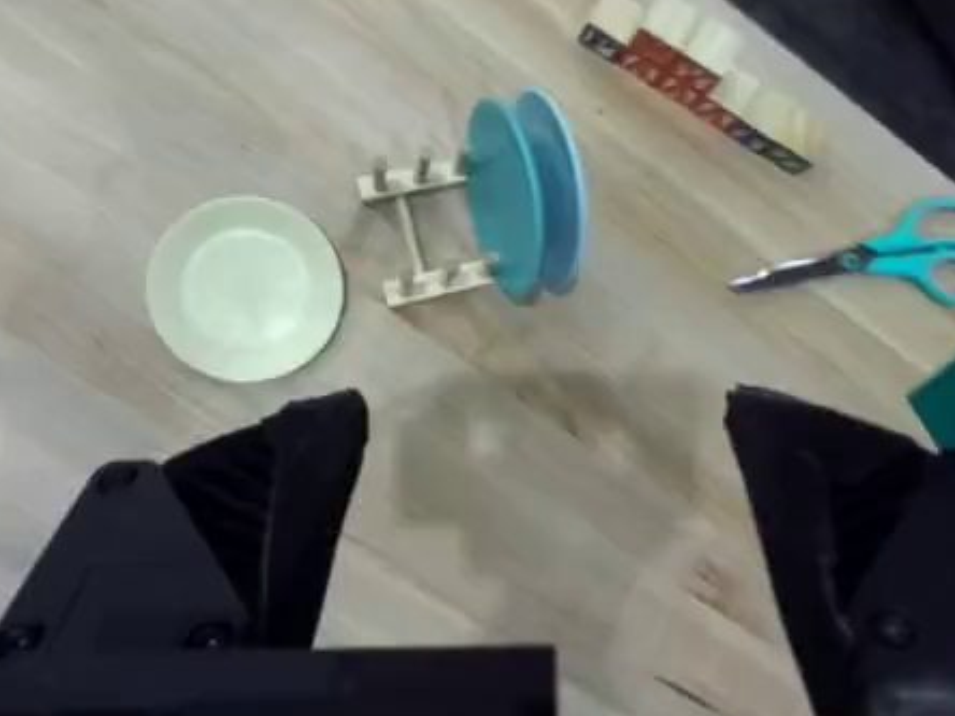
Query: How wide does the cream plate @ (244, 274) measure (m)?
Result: 0.115
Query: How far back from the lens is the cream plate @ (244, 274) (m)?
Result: 0.488
